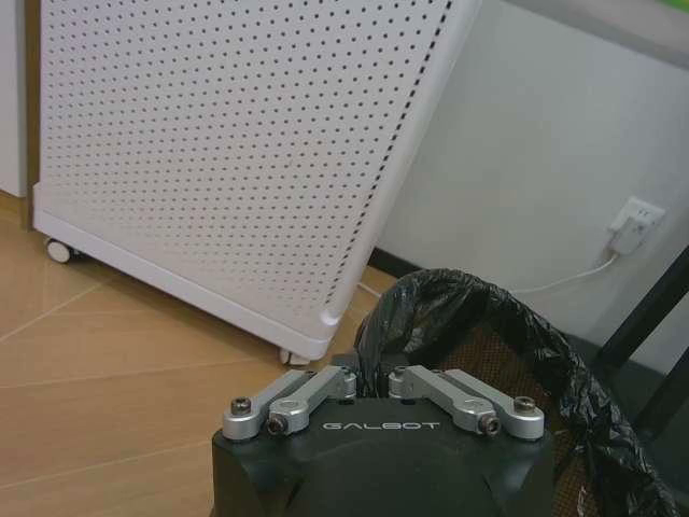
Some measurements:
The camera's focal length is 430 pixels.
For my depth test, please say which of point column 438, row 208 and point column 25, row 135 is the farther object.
point column 438, row 208

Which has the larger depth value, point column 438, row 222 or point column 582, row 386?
point column 438, row 222

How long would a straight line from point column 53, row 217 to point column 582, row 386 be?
80.1 cm

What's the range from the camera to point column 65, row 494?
46.2 cm

